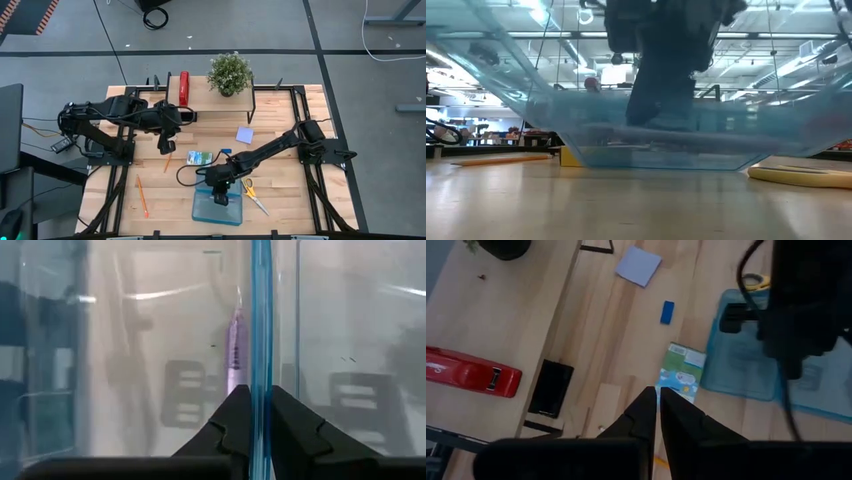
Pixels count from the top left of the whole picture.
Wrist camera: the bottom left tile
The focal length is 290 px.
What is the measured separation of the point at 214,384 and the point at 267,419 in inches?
3.03

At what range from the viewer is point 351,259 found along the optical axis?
137 mm

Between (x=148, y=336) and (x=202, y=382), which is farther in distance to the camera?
(x=148, y=336)

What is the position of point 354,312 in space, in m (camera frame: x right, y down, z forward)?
(0.070, -0.024, 0.136)

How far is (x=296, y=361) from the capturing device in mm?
150

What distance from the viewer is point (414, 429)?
0.122 meters

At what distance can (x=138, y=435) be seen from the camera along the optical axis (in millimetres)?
201

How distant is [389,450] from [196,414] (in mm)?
105

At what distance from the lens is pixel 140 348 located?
20.4 cm

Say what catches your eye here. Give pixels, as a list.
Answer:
- case (258,345)
- purple pen (236,350)

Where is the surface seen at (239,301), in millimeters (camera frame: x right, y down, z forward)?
(16, -35, 168)

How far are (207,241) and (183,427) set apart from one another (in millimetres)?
119

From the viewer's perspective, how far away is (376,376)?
0.131m

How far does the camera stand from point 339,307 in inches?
5.50

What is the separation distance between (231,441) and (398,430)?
0.102 metres

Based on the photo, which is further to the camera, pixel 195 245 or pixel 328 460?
pixel 195 245

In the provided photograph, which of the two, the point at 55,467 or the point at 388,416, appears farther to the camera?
the point at 388,416

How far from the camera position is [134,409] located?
20.3cm
